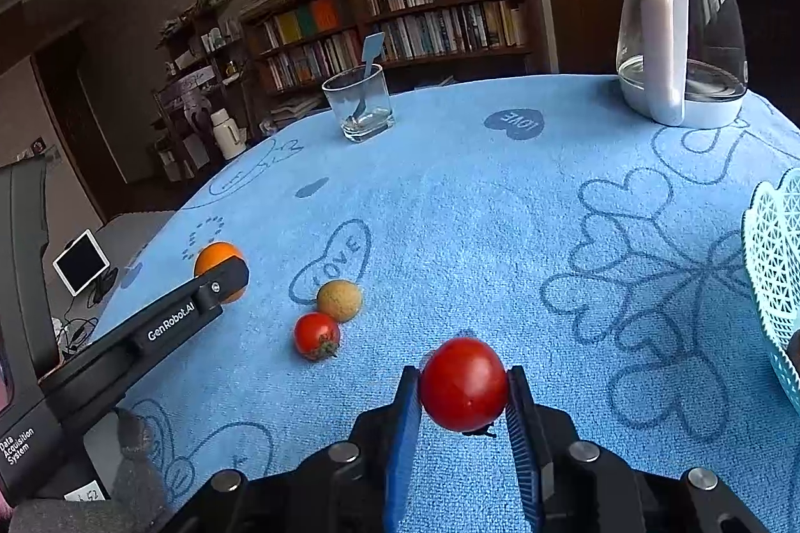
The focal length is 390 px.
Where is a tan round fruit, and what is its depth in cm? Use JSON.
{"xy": [338, 298], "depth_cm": 22.5}
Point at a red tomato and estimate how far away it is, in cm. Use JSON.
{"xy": [462, 390], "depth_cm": 10.8}
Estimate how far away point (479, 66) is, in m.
1.625
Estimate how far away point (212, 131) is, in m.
1.710
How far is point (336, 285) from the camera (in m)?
0.228
